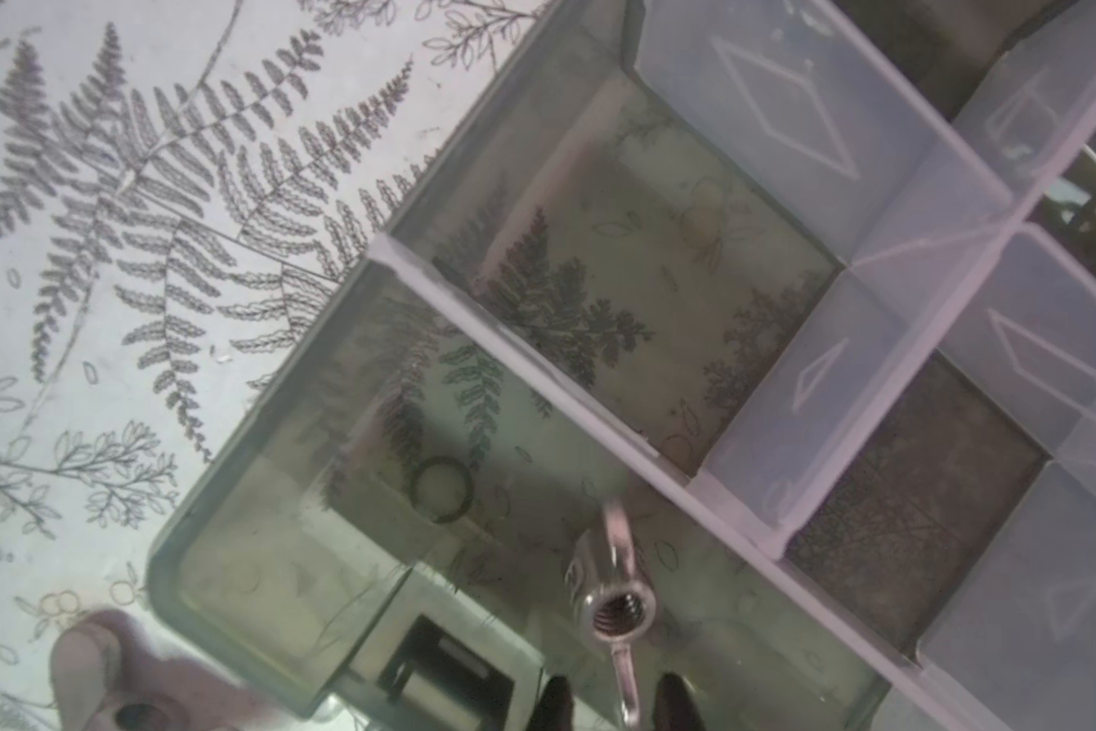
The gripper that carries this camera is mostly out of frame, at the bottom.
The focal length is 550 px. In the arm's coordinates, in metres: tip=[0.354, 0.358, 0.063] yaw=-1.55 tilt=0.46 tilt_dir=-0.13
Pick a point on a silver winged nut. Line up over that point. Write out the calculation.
Silver winged nut: pixel (612, 598)
Where the gripper would land: (598, 640)
Gap right in the image ~ 0.003 m
Gap up in the image ~ 0.008 m
Image right, in the arm's axes = (cos(yaw), sin(yaw)) = (cos(-1.55), sin(-1.55)) = (0.021, -1.000)
Image up, in the arm's axes = (-sin(yaw), cos(yaw)) = (1.000, 0.021)
Move = gap right * image right + gap up * image up = 0.003 * (0.021, -1.000) + 0.008 * (1.000, 0.021) = (0.008, -0.003) m
Goal = tip + move = (0.354, 0.358) + (0.008, -0.003) = (0.362, 0.355) m
Length of the move = sqrt(0.008**2 + (-0.003)**2) = 0.009 m
Lined up before moving (within 0.02 m)? 0.009 < 0.02, so yes
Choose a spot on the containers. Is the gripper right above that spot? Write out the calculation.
Containers: pixel (771, 114)
Where the gripper would land: (598, 640)
Gap right in the image ~ 0.033 m
Gap up in the image ~ 0.101 m
Image right, in the arm's axes = (cos(yaw), sin(yaw)) = (cos(-1.55), sin(-1.55)) = (0.021, -1.000)
Image up, in the arm's axes = (-sin(yaw), cos(yaw)) = (1.000, 0.021)
Move = gap right * image right + gap up * image up = 0.033 * (0.021, -1.000) + 0.101 * (1.000, 0.021) = (0.102, -0.031) m
Goal = tip + move = (0.354, 0.358) + (0.102, -0.031) = (0.456, 0.327) m
Length of the move = sqrt(0.102**2 + (-0.031)**2) = 0.107 m
Lined up (within 0.02 m)? 0.107 >= 0.02, so no
